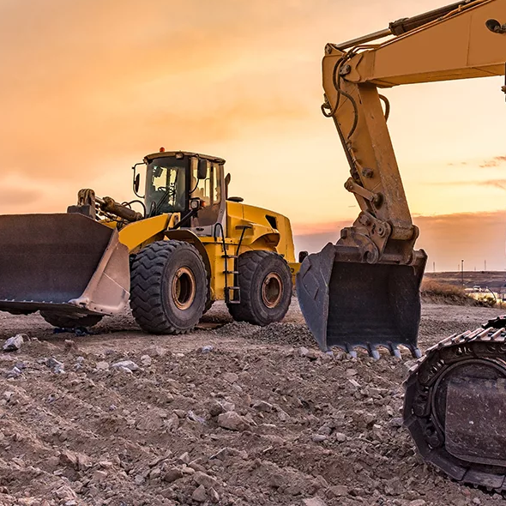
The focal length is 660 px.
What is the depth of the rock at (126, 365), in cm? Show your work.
Edge pixels: (112, 364), (138, 369)
True size ≈ 23.8 cm
Size in the image = √((138 - 112)² + (369 - 364)²) = 26 px
Distance = focal length × true size / size in the image = 660 × 23.8 / 26 = 604.2 cm
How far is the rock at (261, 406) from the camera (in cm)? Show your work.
Edge pixels: (251, 405), (273, 408)
True size ≈ 16.1 cm
Size in the image = √((273 - 251)² + (408 - 405)²) = 22 px
Distance = focal length × true size / size in the image = 660 × 16.1 / 22 = 483.0 cm
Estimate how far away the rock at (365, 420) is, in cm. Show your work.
Edge pixels: (351, 419), (376, 419)
True size ≈ 16.8 cm
Size in the image = 376 - 351 = 25 px
Distance = focal length × true size / size in the image = 660 × 16.8 / 25 = 443.5 cm
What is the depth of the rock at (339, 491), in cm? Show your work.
Edge pixels: (327, 492), (348, 490)
True size ≈ 10.2 cm
Size in the image = √((348 - 327)² + (492 - 490)²) = 21 px
Distance = focal length × true size / size in the image = 660 × 10.2 / 21 = 320.6 cm
